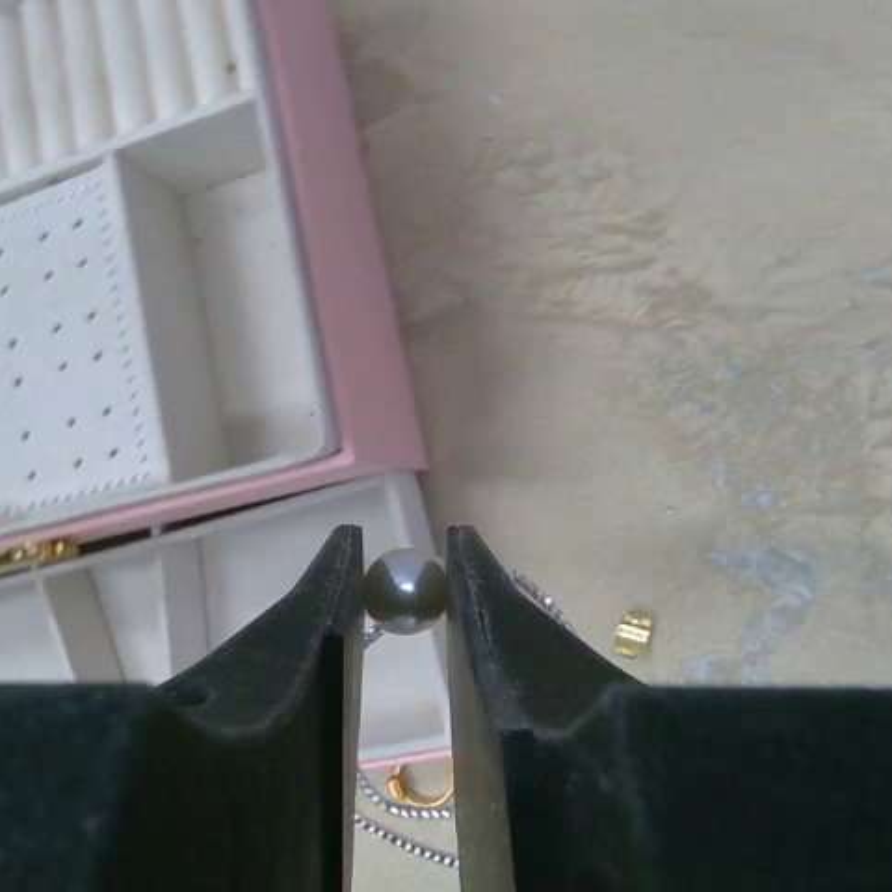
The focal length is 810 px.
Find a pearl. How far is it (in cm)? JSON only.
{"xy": [407, 584], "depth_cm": 12.1}
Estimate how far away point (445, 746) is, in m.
0.268
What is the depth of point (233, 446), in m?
0.251
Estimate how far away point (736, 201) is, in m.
0.255
